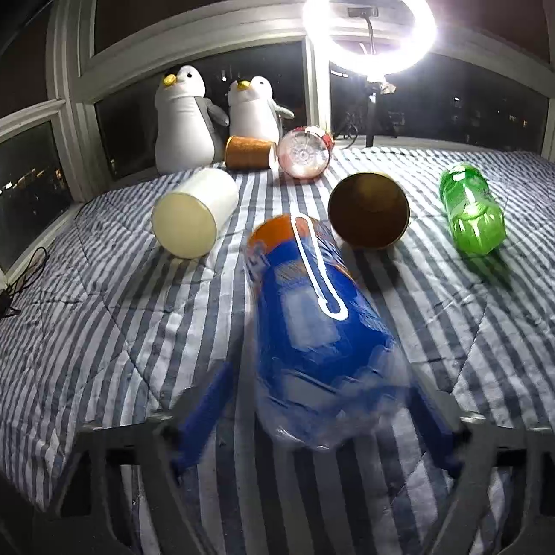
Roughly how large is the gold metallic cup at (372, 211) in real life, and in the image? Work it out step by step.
Physical size ≈ 7.3 cm
Endpoints: (327, 211), (410, 211)
Apparent size = 410 - 327 = 83 px
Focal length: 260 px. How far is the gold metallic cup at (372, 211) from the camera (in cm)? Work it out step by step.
Depth = focal length × physical size / apparent size = 260 × 7.3 / 83 = 22.9 cm
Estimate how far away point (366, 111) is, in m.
0.507
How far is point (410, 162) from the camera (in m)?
0.455
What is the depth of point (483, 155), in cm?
50.2
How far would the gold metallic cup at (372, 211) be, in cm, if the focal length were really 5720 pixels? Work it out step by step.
Depth = focal length × physical size / apparent size = 5720 × 7.3 / 83 = 503.1 cm
